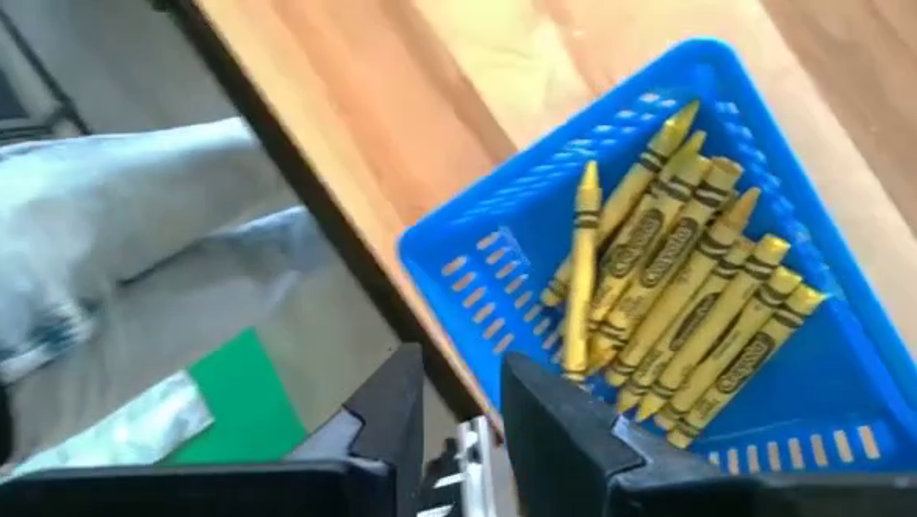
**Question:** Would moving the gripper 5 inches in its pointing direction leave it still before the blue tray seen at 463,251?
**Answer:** nope

